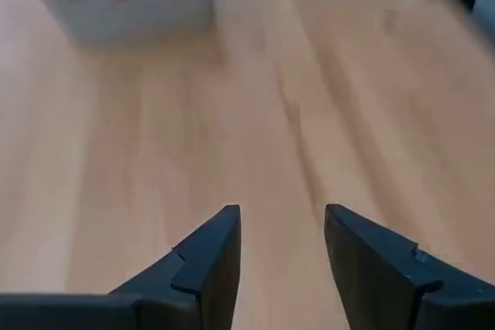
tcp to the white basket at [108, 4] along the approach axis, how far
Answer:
~310 millimetres
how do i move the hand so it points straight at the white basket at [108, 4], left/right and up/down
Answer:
left: 161 millimetres and up: 90 millimetres
